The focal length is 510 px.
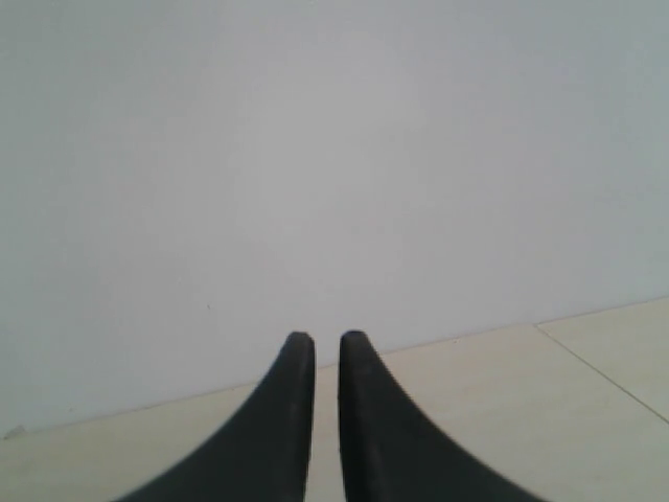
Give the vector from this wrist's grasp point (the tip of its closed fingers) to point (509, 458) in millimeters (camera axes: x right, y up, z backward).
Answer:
(148, -160, -314)

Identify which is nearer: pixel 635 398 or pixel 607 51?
pixel 635 398

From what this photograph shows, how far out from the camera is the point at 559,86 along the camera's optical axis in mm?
552

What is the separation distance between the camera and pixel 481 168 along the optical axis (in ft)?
1.849

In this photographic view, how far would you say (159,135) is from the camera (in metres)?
0.484

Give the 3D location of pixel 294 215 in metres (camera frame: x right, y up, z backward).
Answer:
(-0.041, 0.014, -0.535)

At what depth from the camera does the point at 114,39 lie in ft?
1.481

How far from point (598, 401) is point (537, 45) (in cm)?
35.6

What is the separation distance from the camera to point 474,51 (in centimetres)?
52.2

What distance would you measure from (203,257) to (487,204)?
315mm

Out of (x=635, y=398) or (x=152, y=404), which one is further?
(x=152, y=404)

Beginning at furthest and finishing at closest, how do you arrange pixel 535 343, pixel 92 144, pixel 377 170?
pixel 535 343 > pixel 377 170 > pixel 92 144

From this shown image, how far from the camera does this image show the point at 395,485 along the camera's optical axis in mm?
62

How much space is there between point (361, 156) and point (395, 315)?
0.628ft

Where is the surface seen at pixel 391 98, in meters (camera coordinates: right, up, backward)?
(0.059, 0.131, -0.519)

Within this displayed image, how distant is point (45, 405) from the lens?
53.6cm

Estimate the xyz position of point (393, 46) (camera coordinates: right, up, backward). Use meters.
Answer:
(0.059, 0.178, -0.503)

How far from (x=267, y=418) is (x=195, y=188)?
44.9cm

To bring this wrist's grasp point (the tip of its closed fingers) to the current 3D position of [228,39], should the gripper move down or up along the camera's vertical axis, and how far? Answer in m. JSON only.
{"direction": "up", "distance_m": 0.204}

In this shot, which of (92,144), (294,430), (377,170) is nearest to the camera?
(294,430)

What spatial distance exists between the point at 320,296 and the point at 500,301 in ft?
0.730

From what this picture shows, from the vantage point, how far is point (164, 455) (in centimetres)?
49.0

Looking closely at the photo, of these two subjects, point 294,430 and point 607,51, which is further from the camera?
point 607,51

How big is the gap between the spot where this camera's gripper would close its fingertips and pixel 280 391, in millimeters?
33

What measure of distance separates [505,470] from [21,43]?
0.534 metres

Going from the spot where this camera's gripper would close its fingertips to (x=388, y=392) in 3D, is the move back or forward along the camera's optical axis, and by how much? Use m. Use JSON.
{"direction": "back", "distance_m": 0.032}

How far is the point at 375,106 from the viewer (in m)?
0.518
